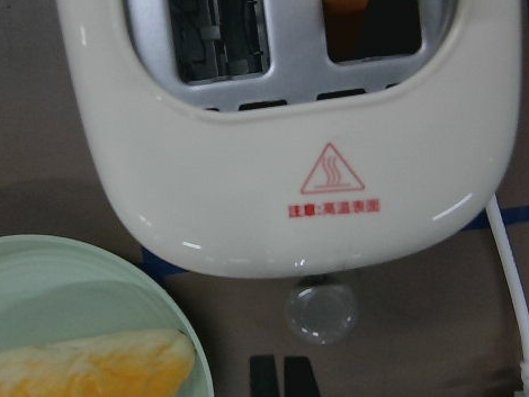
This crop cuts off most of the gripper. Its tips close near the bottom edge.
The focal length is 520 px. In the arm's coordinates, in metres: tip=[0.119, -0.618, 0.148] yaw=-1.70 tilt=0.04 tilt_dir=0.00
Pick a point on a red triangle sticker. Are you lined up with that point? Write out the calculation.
Red triangle sticker: at (333, 170)
Going straight down, the gripper lands at: (262, 286)
Offset right in the image ≈ 0.014 m
Offset up in the image ≈ 0.068 m
Image right, in the arm's axes = (cos(yaw), sin(yaw)) = (cos(-1.70), sin(-1.70)) = (-0.129, -0.992)
Image up, in the arm's axes = (-sin(yaw), cos(yaw)) = (0.992, -0.129)
Move = offset right · image right + offset up · image up = 0.014 · (-0.129, -0.992) + 0.068 · (0.992, -0.129) = (0.066, -0.023) m
New position = tip + move = (0.119, -0.618) + (0.066, -0.023) = (0.185, -0.641) m
Distance to move = √(0.066² + (-0.023)²) = 0.070 m
Lined up (within 0.02 m)? 0.070 ≥ 0.02, so no
